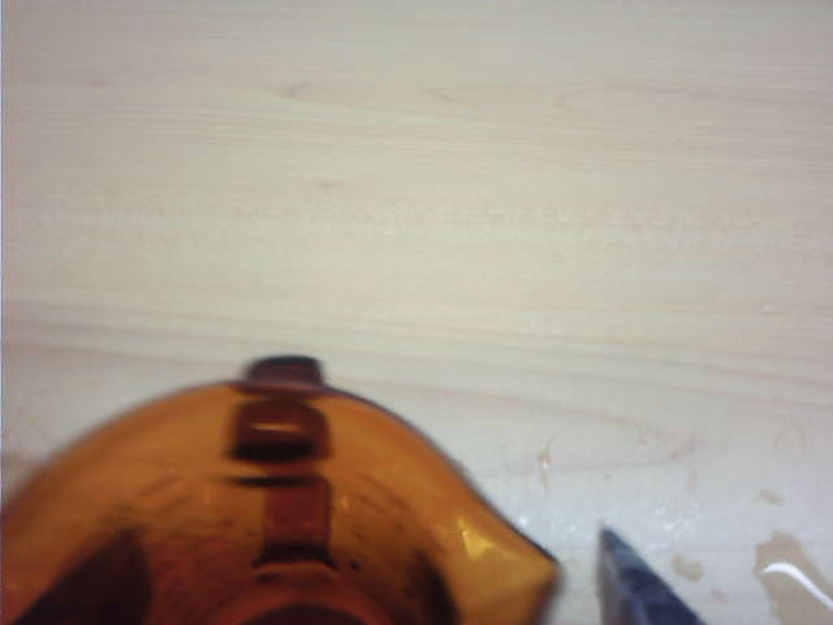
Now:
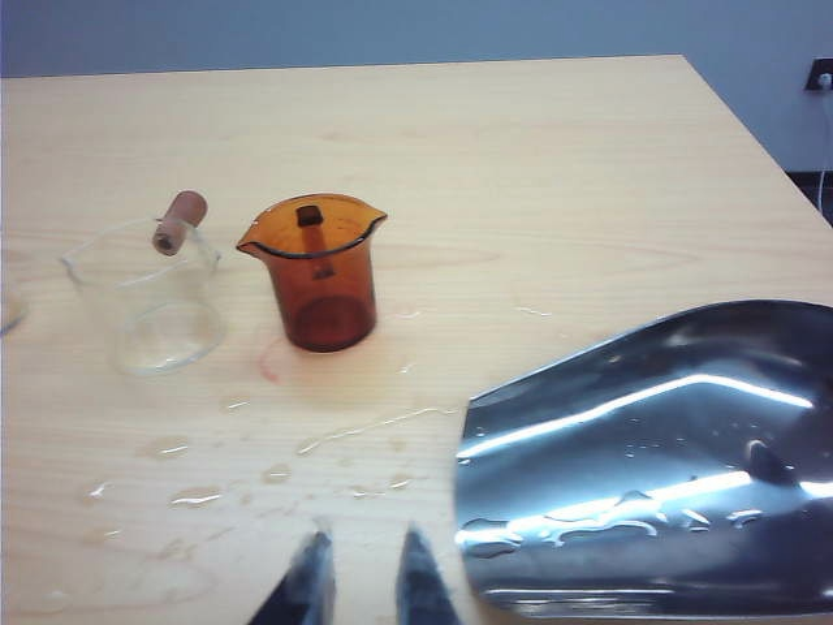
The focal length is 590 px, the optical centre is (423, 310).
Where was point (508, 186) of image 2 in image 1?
[656, 228]
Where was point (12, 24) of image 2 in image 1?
out of view
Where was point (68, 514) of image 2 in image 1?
out of view
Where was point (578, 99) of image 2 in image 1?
[721, 49]
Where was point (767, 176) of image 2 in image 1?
out of view
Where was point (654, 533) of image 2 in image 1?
out of view
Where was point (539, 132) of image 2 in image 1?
[676, 106]
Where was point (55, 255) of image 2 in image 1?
out of view
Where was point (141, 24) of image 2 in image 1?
out of view
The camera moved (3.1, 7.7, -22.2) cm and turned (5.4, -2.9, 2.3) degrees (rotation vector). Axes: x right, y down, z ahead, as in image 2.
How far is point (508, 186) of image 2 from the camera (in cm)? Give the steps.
Same point in image 1: (656, 228)
Lens distortion: small
Corrected for the turn = (656, 228) rotated by (-5.4, 2.9, -2.3) degrees = (686, 273)
Shift in x = 686 - 508 = 178 px
Pixels from centre = 686 - 423 = 263 px
Depth = (focal length * move right - pixels from centre * move ahead) / shift = (590 * 3.1 - 263 * (-22.2)) / 178 = (1829 - (-5838.6)) / 178 = 7667.6 / 178 = 43.1 cm
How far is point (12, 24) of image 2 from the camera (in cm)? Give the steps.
Same point in image 1: out of view, so can't triangulate
Depth: about 167.0 cm
